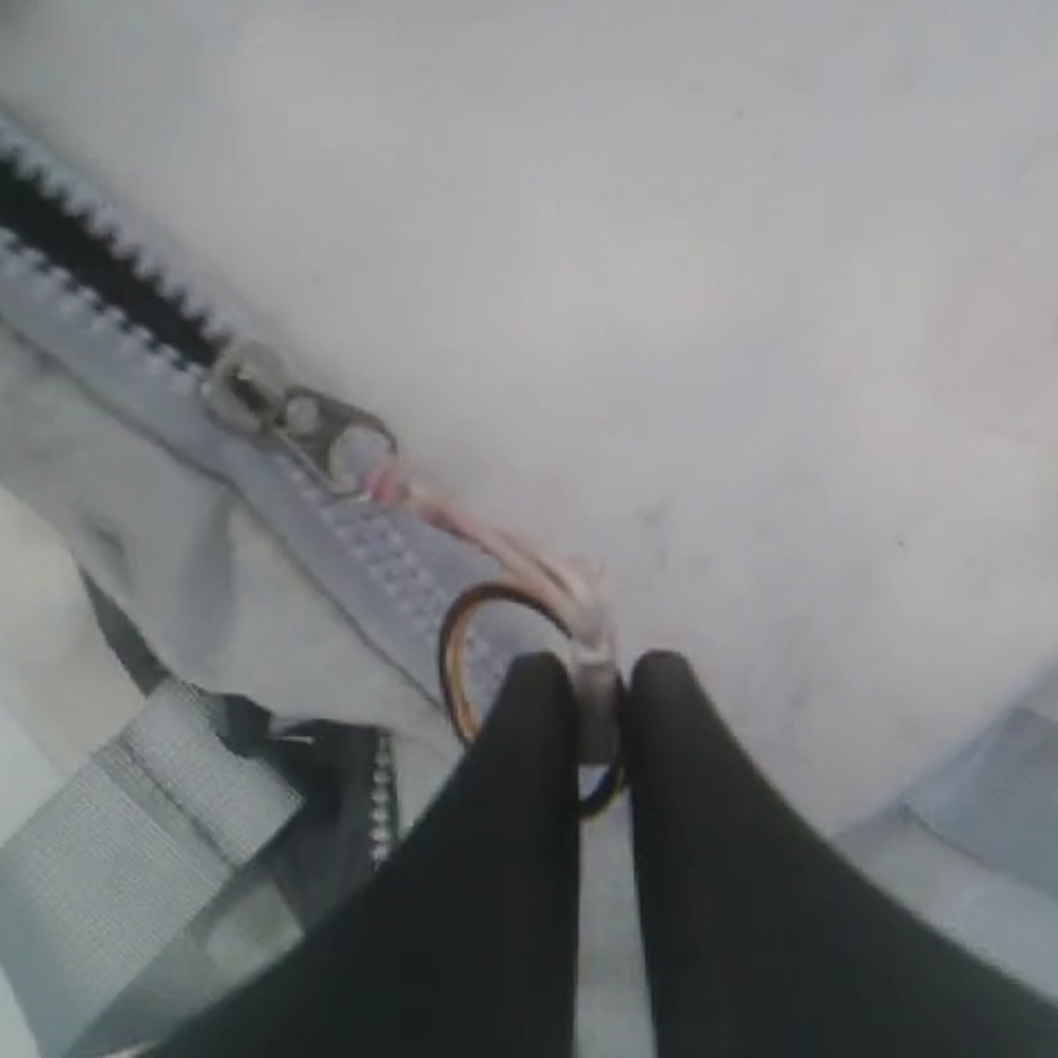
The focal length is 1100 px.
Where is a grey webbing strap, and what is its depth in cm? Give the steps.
Pixel: (99, 900)
Opposite edges: (25, 1015), (268, 765)
Size in the image = sqrt((268 - 25)^2 + (1015 - 765)^2) = 349 px
Real size: about 7.1 cm
Distance = focal length * real size / size in the image = 1100 * 7.1 / 349 = 22.4 cm
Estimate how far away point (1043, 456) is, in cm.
22.0
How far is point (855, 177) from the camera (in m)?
0.225
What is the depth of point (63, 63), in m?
0.207
